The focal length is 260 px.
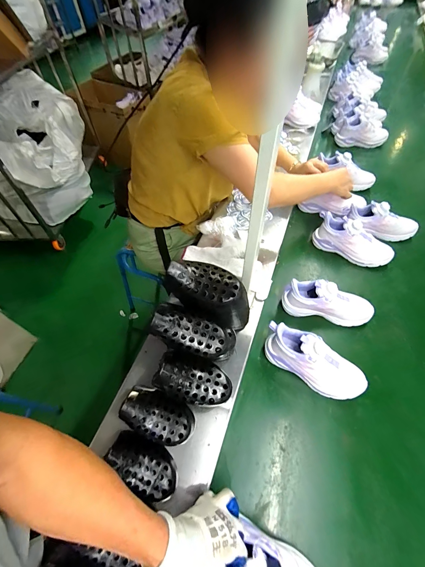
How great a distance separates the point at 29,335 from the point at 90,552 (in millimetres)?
1378

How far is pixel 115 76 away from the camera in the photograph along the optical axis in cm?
219.6

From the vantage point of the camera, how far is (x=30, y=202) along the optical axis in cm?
173.9

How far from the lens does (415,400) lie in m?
0.580

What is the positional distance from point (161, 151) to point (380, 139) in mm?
946

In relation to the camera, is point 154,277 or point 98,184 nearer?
point 154,277

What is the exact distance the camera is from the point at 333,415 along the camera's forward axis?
0.551m

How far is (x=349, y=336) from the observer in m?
0.665

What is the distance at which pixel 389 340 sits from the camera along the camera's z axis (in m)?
0.655

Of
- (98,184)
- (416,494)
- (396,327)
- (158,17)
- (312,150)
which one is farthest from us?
(98,184)

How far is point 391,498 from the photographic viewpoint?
494 mm

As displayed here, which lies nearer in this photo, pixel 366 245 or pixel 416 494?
pixel 416 494

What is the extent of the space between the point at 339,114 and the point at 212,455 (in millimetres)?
1354

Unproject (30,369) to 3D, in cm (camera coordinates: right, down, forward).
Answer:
(-132.5, 62.8, 193.4)

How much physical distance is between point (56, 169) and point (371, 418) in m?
1.942

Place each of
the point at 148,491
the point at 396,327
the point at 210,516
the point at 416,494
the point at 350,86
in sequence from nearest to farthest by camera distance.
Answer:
the point at 210,516, the point at 148,491, the point at 416,494, the point at 396,327, the point at 350,86

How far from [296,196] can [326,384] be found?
453mm

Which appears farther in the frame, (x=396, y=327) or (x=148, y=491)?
(x=396, y=327)

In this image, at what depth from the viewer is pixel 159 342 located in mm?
619

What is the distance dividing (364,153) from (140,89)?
1.745m

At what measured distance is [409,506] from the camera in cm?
49.1

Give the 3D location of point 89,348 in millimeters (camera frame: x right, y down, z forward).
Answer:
(-899, 474, 1942)

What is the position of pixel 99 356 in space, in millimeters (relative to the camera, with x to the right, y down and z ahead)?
(-809, 522, 1904)
